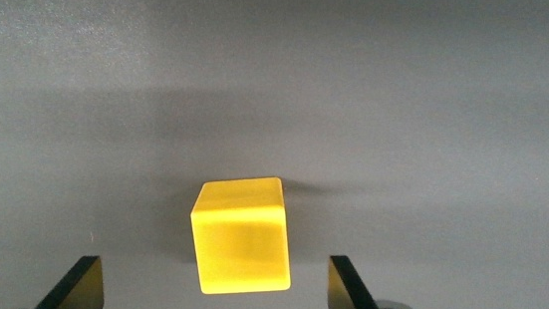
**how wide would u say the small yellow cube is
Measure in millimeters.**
48 millimetres

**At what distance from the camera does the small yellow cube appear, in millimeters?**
202 millimetres

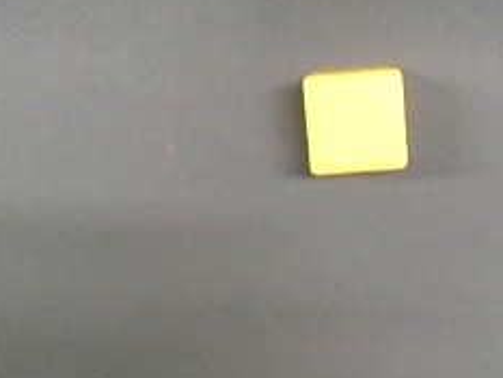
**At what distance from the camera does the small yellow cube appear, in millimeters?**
425 millimetres

